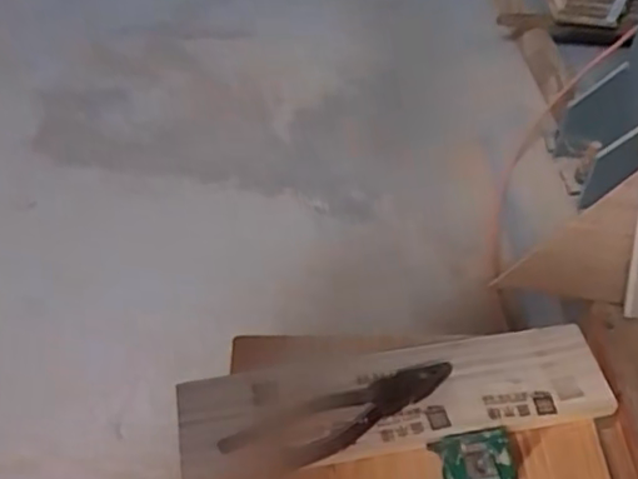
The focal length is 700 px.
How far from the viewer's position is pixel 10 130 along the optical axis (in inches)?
68.13

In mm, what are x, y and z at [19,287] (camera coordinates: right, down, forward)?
(-662, 107, 1582)

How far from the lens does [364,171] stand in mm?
1674

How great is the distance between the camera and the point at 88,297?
5.308ft

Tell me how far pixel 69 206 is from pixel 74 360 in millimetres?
380

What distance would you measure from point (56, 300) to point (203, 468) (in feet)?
3.816

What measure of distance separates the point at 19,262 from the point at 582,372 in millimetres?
1350

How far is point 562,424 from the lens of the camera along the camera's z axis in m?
0.578

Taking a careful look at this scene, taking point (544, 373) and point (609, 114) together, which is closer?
point (544, 373)

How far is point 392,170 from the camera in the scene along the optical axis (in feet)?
5.472

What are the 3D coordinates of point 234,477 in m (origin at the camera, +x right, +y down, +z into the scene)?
(-0.066, 0.185, 0.540)

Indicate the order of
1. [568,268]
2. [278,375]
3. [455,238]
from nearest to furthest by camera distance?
[278,375]
[568,268]
[455,238]

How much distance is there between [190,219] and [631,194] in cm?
98.8

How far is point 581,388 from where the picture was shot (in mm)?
588

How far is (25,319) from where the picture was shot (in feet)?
5.073

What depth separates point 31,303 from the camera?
1570 millimetres

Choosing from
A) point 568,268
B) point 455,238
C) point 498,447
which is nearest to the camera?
point 498,447

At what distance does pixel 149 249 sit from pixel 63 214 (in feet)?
0.699

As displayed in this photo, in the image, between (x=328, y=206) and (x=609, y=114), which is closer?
(x=609, y=114)

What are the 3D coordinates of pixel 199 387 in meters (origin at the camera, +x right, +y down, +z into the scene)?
(-0.100, 0.123, 0.584)

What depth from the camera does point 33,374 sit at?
58.28 inches

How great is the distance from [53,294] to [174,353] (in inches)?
12.11

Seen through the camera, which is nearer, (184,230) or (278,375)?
(278,375)
